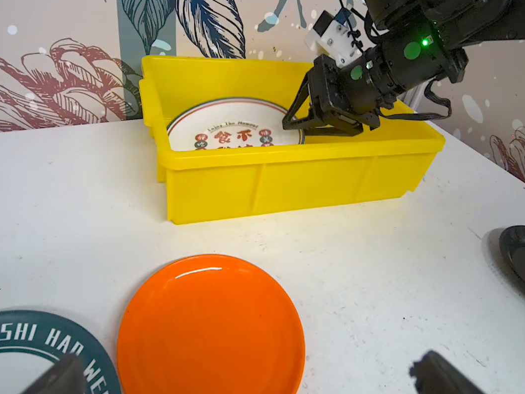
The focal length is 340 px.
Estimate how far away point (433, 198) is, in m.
0.507
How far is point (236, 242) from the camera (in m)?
0.379
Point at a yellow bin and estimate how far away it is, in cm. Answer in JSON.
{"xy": [222, 184], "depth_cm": 36.3}
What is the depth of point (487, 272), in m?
0.406
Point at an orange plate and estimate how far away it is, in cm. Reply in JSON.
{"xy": [212, 331], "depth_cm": 29.2}
